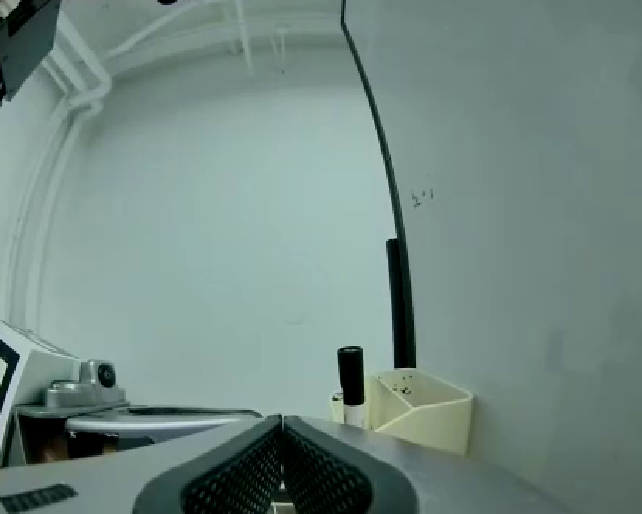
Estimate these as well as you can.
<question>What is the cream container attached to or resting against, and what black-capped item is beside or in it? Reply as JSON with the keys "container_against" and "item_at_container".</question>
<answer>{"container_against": "the smooth grey-white panel on the right", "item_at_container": "a marker-like object"}</answer>
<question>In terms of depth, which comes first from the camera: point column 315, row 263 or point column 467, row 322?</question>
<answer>Point column 467, row 322 is the nearer one.</answer>
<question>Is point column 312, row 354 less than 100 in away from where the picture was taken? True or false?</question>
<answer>true</answer>
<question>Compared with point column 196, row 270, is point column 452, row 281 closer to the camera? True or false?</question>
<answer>true</answer>
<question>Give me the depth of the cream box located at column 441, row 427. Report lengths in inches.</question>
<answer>Estimated at 5.4 in.</answer>
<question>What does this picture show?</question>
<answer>A wide-angle view past a gripper's dark textured fingers shows a pale wall with white pipes and, on the right, a whiteboard-like panel with a cream holder against it.</answer>
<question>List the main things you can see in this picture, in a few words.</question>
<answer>Gripper fingers, cream holder, black-capped marker, whiteboard, white wall, pipes</answer>
